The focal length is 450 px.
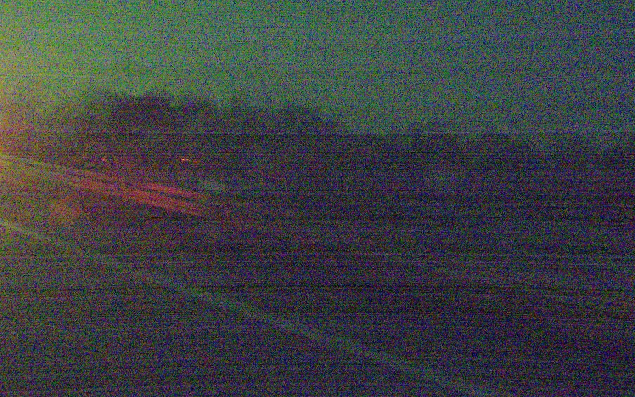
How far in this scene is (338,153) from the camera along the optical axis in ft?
45.1

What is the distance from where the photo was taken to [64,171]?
1589 centimetres

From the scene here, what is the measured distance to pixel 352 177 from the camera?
44.1 feet

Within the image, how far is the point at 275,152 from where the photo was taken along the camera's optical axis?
579 inches

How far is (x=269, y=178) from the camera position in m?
14.7

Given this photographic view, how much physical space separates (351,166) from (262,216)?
4.61 m

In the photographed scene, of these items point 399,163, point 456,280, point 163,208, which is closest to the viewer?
point 456,280

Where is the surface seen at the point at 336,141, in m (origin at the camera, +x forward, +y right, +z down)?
(14.25, 0.61, -1.73)

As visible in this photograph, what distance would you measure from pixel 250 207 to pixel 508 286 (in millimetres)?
5648

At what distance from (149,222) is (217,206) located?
1.93 metres

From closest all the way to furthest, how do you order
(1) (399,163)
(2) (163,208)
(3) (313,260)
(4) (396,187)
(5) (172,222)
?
1. (3) (313,260)
2. (5) (172,222)
3. (2) (163,208)
4. (4) (396,187)
5. (1) (399,163)

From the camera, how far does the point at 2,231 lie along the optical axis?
796 cm

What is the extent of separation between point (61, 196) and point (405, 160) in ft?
35.1

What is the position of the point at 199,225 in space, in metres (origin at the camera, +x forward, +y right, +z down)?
(11.43, -2.92, 0.64)

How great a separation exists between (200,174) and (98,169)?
771 cm

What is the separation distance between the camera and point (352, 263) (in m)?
8.20

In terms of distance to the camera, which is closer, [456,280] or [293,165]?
[456,280]

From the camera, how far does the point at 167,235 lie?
35.5ft

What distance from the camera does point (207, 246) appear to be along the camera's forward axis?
32.7ft

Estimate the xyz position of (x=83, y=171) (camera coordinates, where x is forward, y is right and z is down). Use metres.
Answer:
(14.84, -7.54, -0.86)

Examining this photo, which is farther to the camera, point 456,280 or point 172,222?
point 172,222

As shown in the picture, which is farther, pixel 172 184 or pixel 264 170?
pixel 264 170

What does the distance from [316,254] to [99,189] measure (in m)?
8.26
